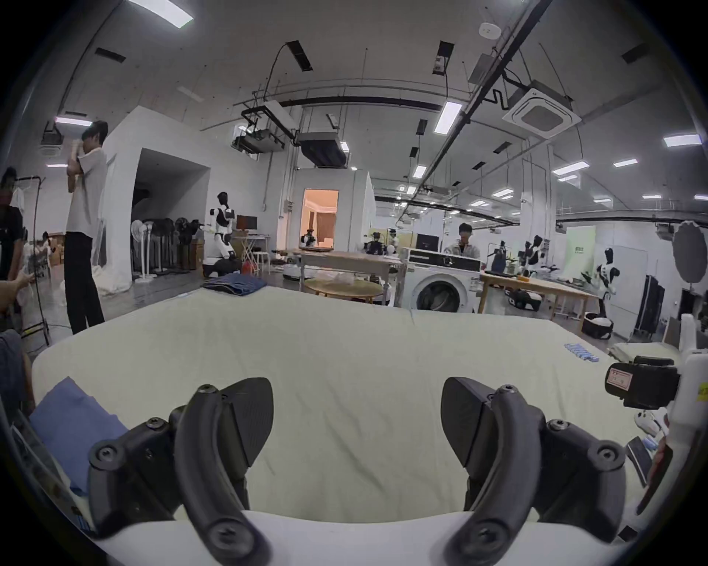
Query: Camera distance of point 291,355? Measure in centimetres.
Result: I'd estimate 49.9 centimetres.
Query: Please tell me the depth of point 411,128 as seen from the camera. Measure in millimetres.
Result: Around 6144 millimetres.
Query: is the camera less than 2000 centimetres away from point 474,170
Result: Yes
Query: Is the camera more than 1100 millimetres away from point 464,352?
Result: No
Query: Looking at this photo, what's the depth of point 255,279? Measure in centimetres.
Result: Around 104.5 centimetres.
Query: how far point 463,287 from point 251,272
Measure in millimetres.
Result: Around 3948 millimetres.
